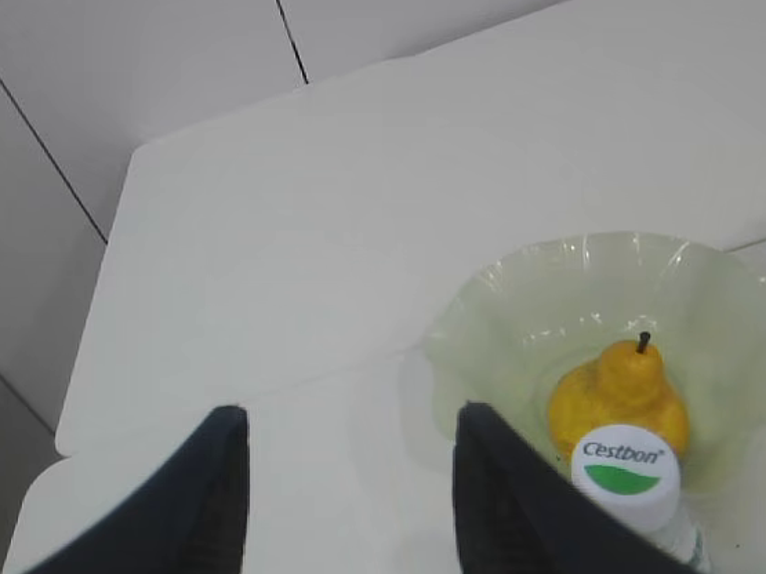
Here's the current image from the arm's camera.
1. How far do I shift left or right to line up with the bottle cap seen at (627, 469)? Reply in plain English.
To be in line with the bottle cap seen at (627, 469), the fingertips should slide 8.8 centimetres right.
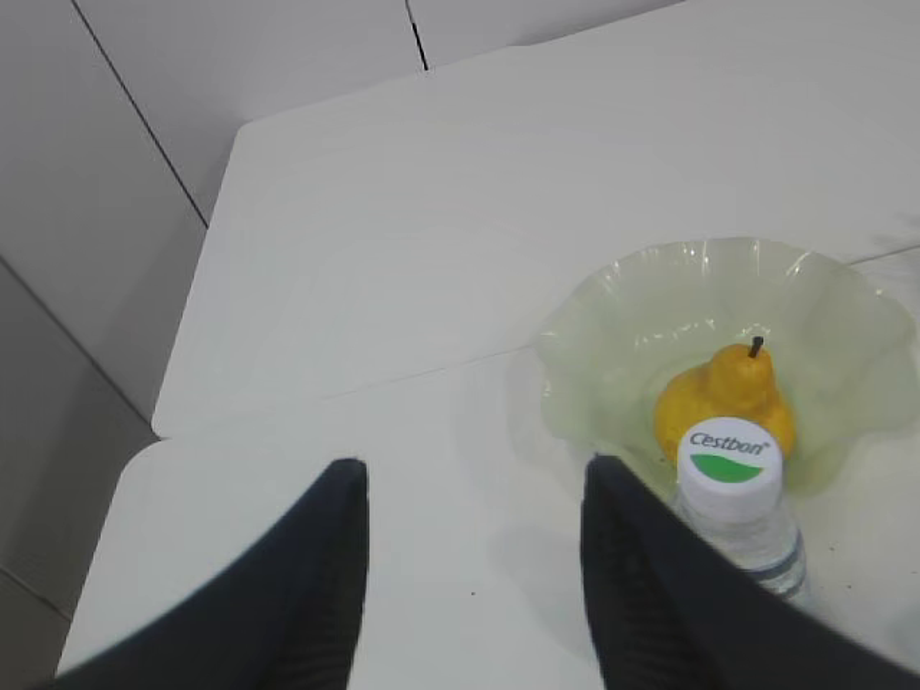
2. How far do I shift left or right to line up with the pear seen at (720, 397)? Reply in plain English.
To be in line with the pear seen at (720, 397), the fingertips should slide 13.6 centimetres right.
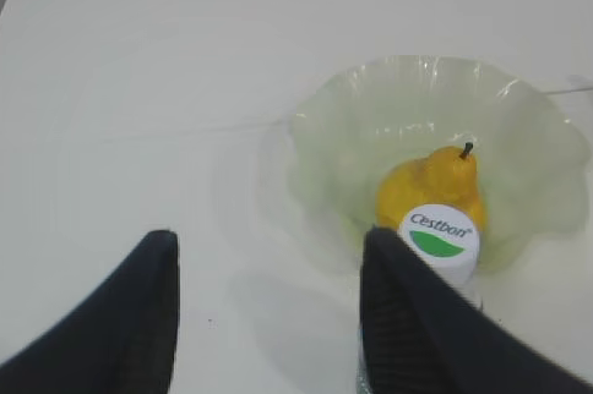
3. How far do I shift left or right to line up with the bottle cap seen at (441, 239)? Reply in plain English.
To be in line with the bottle cap seen at (441, 239), the fingertips should slide 7.2 centimetres right.
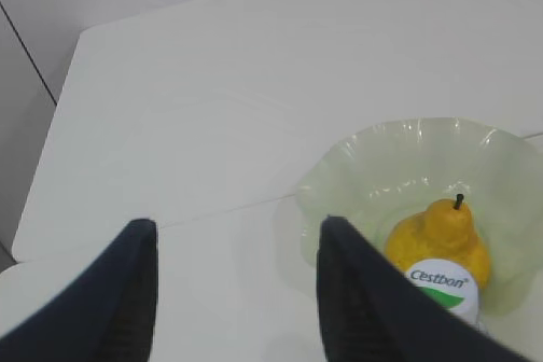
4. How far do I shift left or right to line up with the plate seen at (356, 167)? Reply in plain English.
To be in line with the plate seen at (356, 167), the fingertips should slide 12.0 centimetres right.
